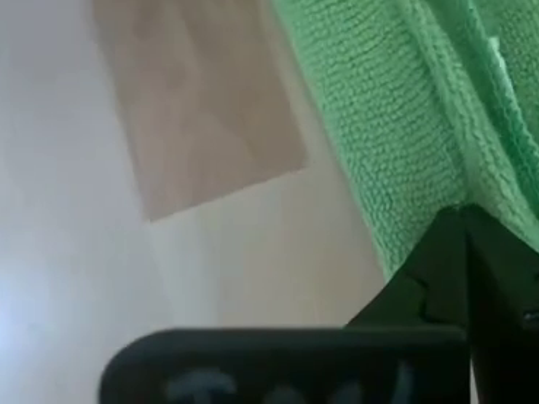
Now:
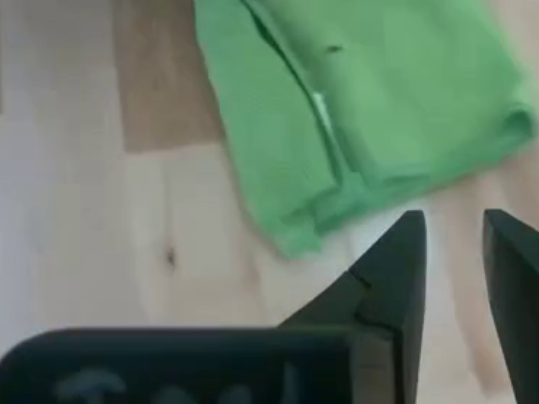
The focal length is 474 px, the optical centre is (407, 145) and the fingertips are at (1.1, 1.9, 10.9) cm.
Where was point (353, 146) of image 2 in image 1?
out of view
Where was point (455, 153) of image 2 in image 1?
out of view
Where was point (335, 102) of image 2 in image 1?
[528, 42]
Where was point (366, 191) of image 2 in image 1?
out of view
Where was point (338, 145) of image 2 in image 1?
out of view
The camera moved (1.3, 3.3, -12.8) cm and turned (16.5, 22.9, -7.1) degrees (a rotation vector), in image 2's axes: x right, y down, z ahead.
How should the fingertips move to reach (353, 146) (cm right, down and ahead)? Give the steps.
Match in image 1: out of view, so can't triangulate
Estimated depth ≈ 22.8 cm
Right of the camera = (x − centre x) × depth ÷ focal length = (353 − 407) × 22.8 ÷ 474 = -2.6 cm
Down from the camera = (y − centre y) × depth ÷ focal length = (146 − 145) × 22.8 ÷ 474 = 0.0 cm
From the fingertips = (right, down, depth) − fingertips = (-2.6, 0.0, 22.8) − (1.1, 1.9, 10.9) = (-3.7, -1.9, 11.9) cm
Between the fingers? no
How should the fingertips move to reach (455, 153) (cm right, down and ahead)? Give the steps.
Match in image 1: out of view, so can't triangulate
Estimated depth ≈ 24.7 cm
Right of the camera = (x − centre x) × depth ÷ focal length = (455 − 407) × 24.7 ÷ 474 = 2.5 cm
Down from the camera = (y − centre y) × depth ÷ focal length = (153 − 145) × 24.7 ÷ 474 = 0.4 cm
From the fingertips = (right, down, depth) − fingertips = (2.5, 0.4, 24.7) − (1.1, 1.9, 10.9) = (1.4, -1.5, 13.8) cm
Between the fingers? no
